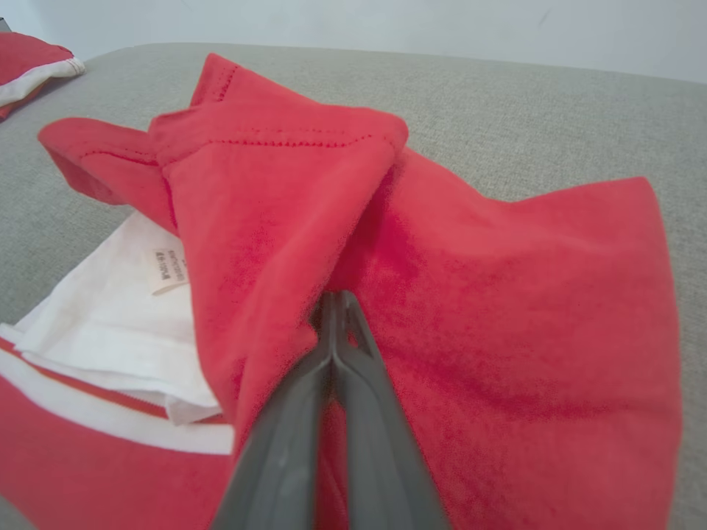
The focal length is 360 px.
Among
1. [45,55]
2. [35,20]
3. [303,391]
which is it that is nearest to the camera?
[303,391]

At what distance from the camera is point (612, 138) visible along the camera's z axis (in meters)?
0.193

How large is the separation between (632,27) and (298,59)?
0.352 m

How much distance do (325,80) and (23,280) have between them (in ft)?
0.787

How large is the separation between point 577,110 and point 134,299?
0.256 m

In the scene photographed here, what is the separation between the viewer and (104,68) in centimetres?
41.5

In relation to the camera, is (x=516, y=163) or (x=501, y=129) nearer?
(x=516, y=163)

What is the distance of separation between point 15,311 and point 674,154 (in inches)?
13.19

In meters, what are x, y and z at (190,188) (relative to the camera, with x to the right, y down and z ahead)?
(-0.057, -0.027, 0.127)

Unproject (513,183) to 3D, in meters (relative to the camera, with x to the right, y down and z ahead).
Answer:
(0.076, -0.038, 0.172)

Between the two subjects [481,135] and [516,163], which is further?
[481,135]

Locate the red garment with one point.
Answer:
[501, 316]

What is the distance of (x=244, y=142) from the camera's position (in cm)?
13.5

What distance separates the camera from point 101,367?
0.114 metres

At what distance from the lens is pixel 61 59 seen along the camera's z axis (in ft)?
1.294

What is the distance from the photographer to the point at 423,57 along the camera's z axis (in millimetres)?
319

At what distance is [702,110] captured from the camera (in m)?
0.213

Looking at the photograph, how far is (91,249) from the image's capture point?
18.4 centimetres
